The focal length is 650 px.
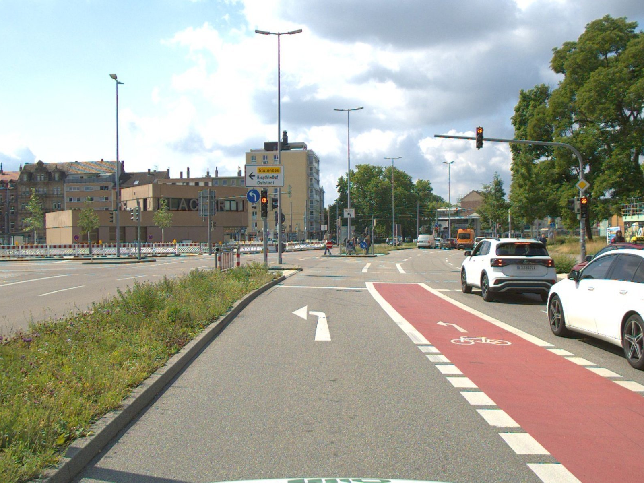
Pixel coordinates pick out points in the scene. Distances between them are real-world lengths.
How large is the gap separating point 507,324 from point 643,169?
19.0 metres

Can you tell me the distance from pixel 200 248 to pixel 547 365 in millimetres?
57579

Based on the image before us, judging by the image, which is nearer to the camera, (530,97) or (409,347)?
(409,347)

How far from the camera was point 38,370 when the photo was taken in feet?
20.2

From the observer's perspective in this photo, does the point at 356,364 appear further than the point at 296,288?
No

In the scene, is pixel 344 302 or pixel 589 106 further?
pixel 589 106

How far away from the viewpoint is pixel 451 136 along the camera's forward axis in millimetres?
27341

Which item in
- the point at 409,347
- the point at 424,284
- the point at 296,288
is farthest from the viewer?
the point at 424,284

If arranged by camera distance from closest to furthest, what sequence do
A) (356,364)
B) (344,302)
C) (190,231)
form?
(356,364), (344,302), (190,231)

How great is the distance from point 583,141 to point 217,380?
5625 centimetres

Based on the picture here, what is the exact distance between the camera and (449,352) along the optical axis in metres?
8.83

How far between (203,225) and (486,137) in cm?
5461

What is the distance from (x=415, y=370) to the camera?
765 centimetres

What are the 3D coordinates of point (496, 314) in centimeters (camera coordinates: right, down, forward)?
(359, 144, 1347)

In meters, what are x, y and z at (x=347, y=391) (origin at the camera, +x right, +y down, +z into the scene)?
(0.25, 1.42, 6.48)

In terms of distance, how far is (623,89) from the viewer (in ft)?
177

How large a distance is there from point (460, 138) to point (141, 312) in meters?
20.5

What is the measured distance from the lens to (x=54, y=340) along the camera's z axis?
7395 millimetres

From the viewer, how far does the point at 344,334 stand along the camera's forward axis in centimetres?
1043

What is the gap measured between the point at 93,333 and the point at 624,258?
7.18m

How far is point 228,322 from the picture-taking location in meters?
11.3

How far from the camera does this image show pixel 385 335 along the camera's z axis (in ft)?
34.3

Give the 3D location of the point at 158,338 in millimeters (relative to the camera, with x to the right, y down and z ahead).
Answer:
(-2122, 1201, 8401)
